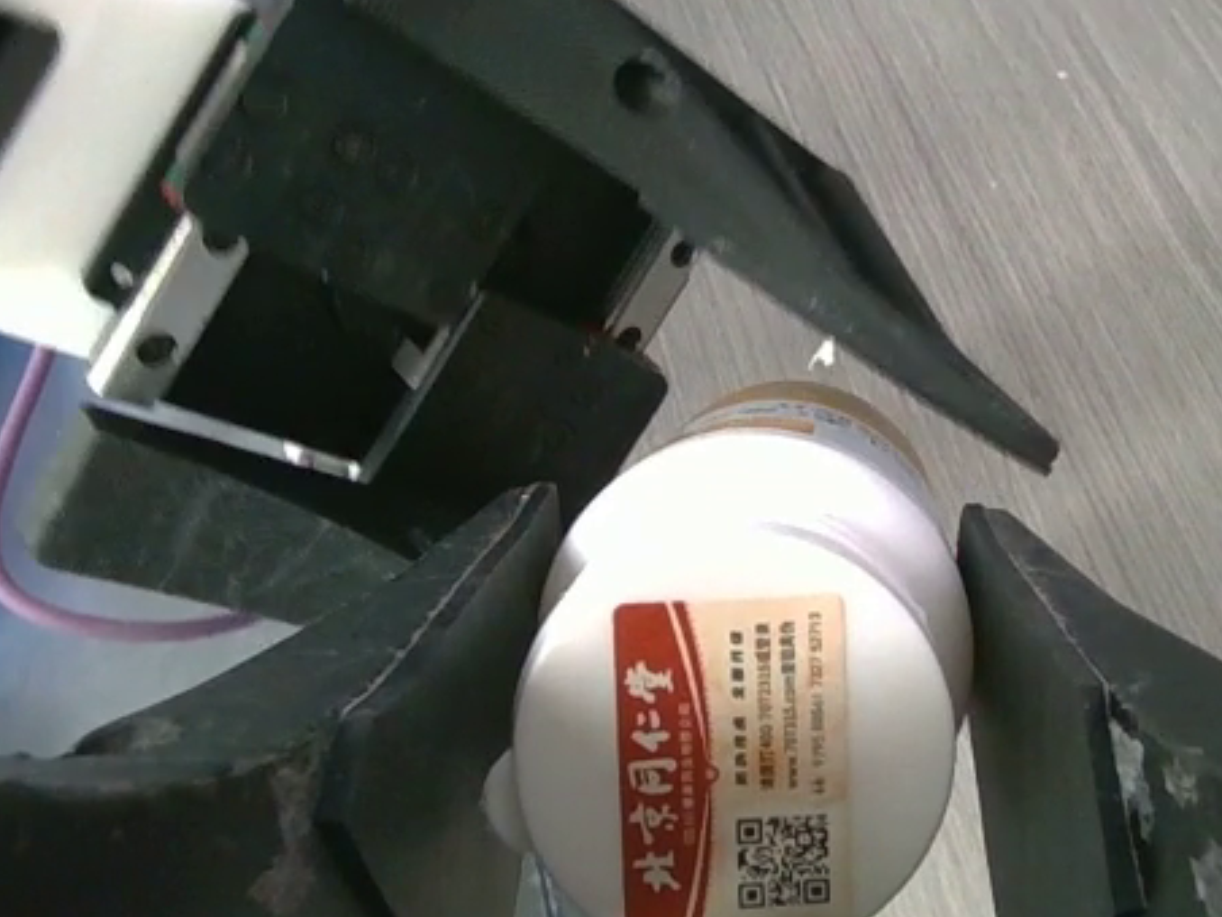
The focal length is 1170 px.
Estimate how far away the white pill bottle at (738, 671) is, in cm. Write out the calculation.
True size ≈ 3.9 cm
Edges: (548, 613), (956, 738)
Size in pixels = √((956 − 548)² + (738 − 613)²) = 427 px
Depth = focal length × true size / size in pixels = 1170 × 3.9 / 427 = 10.7 cm
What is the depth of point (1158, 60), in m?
0.393
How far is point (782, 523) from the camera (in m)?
0.114
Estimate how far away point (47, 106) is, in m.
0.155
